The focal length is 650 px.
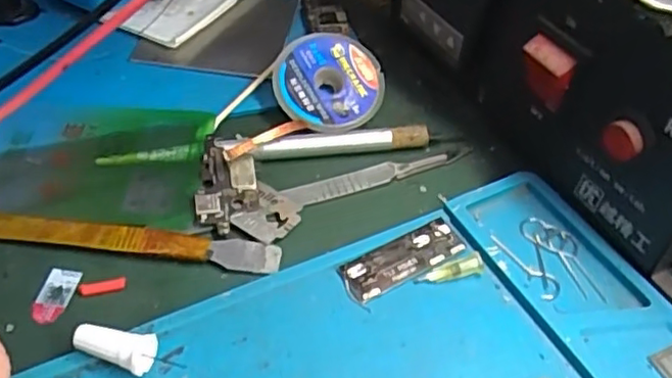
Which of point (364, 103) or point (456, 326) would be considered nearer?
point (456, 326)

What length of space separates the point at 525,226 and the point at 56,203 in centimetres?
16.9

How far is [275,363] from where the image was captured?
19.4 cm

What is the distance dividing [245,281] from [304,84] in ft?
0.296

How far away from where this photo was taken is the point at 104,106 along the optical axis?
0.859ft

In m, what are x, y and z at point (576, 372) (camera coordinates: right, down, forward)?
(0.072, 0.055, 0.199)

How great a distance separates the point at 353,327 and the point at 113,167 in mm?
111

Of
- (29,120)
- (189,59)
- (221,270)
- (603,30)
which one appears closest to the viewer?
(603,30)

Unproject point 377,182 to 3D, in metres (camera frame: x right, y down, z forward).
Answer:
(0.016, -0.003, 0.248)

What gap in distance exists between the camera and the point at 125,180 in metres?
0.240

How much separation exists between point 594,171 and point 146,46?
0.197 m

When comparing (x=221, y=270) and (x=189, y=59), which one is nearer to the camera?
(x=221, y=270)

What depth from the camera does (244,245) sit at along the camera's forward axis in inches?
8.83

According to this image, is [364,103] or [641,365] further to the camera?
[364,103]

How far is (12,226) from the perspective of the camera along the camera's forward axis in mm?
225

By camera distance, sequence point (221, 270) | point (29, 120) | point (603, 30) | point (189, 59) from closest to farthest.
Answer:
point (603, 30)
point (221, 270)
point (29, 120)
point (189, 59)

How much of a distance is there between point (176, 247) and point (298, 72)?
91mm

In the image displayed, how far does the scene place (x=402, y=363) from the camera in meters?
0.197

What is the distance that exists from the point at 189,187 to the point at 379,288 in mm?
79

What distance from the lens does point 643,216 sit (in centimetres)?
20.9

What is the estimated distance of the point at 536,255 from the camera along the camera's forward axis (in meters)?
0.228

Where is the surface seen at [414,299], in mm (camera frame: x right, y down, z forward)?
(25, 36, 213)

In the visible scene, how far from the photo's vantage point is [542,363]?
0.653ft
